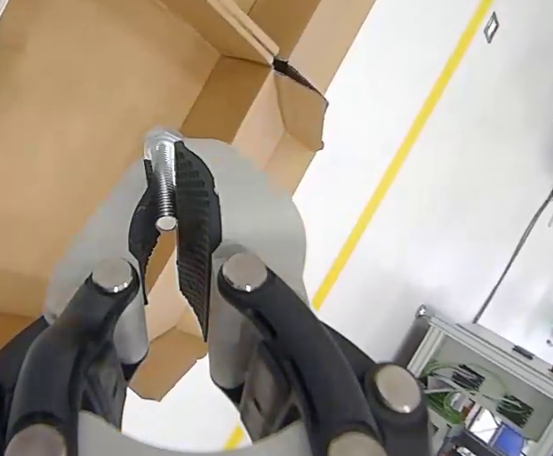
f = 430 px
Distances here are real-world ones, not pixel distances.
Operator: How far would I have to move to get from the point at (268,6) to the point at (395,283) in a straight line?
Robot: 2.36 m
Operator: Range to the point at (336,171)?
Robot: 1.81 m
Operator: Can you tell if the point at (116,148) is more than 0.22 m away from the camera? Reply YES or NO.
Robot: YES
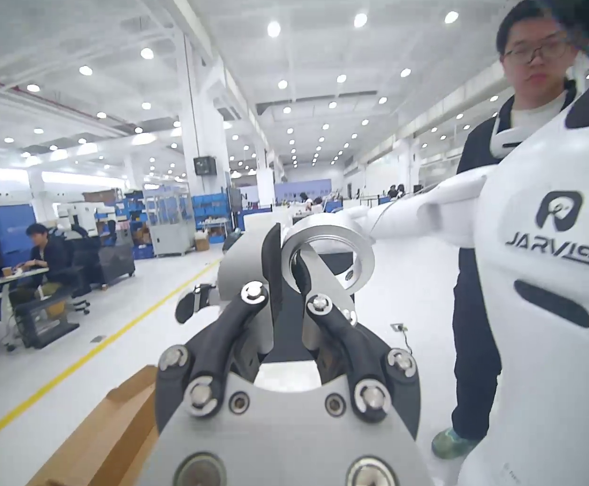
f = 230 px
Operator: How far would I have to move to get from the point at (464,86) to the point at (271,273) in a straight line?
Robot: 9.42 m
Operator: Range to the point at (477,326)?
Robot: 0.77 m
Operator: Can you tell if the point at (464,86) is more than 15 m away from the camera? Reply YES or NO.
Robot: NO
